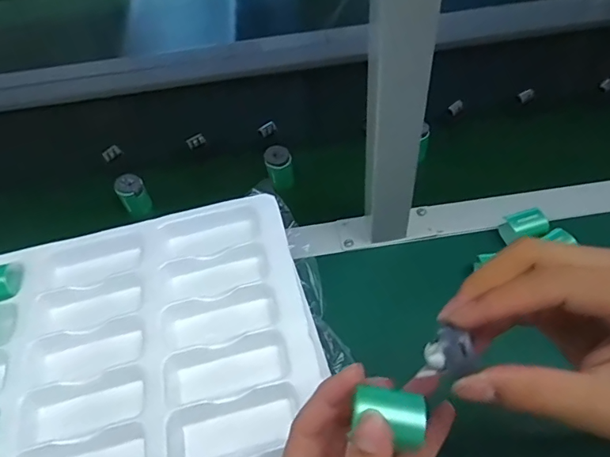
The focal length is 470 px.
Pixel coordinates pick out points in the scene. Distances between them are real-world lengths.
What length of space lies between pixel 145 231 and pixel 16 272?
0.388ft

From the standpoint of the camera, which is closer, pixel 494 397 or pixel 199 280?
pixel 494 397

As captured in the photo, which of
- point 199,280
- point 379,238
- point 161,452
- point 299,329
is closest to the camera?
point 161,452

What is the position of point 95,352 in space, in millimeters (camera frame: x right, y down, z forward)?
(-167, 99, 377)

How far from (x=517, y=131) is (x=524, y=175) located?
0.09 metres

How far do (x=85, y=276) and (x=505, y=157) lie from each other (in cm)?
71.9

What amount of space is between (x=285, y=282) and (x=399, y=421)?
0.18 m

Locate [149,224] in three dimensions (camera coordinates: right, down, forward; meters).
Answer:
(-0.143, -0.003, 0.438)

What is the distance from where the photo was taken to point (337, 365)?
0.39 m

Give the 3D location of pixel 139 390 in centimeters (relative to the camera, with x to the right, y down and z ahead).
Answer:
(-12.3, 12.1, 35.2)

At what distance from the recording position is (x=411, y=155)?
0.39 m

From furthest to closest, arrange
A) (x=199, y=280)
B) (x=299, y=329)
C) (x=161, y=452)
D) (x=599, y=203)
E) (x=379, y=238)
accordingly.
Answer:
(x=599, y=203), (x=379, y=238), (x=199, y=280), (x=299, y=329), (x=161, y=452)

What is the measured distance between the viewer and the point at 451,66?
80.3 cm

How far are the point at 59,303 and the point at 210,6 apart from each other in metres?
0.64

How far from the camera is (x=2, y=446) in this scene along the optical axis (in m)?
0.33

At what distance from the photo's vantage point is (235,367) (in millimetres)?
369

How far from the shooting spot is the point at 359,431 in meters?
0.23

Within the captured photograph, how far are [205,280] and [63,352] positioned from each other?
123 mm

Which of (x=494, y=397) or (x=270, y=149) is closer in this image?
(x=494, y=397)

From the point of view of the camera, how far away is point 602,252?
0.718ft

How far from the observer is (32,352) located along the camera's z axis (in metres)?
0.38

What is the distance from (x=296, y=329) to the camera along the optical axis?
36.3 centimetres

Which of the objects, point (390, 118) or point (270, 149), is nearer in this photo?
point (390, 118)
